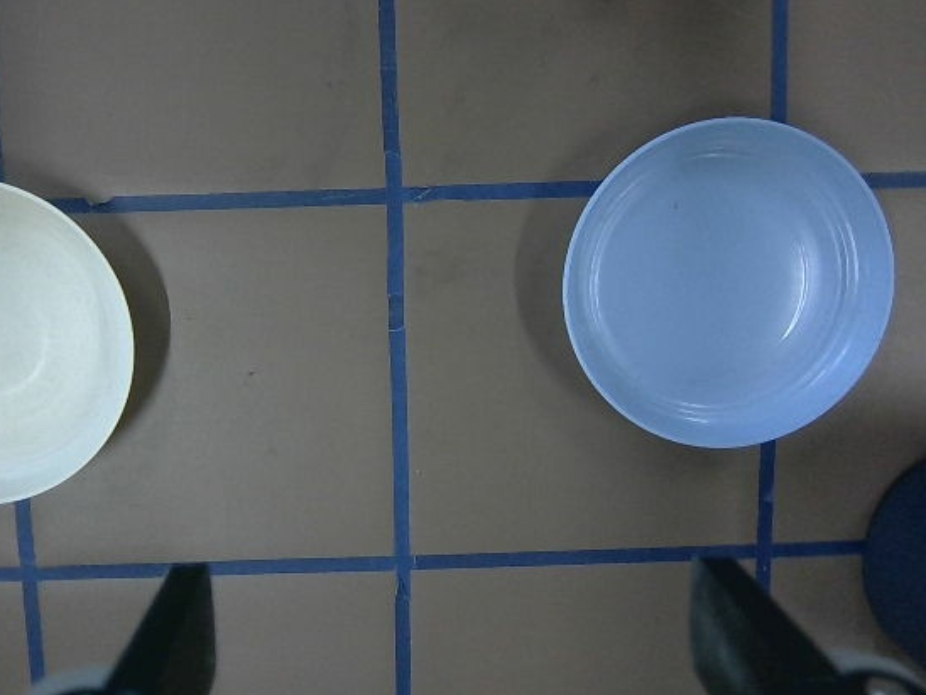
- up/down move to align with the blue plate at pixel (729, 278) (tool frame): up by 3.1 centimeters
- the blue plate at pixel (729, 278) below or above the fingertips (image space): above
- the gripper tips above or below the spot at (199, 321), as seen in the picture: below
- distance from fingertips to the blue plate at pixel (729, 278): 39.5 centimeters
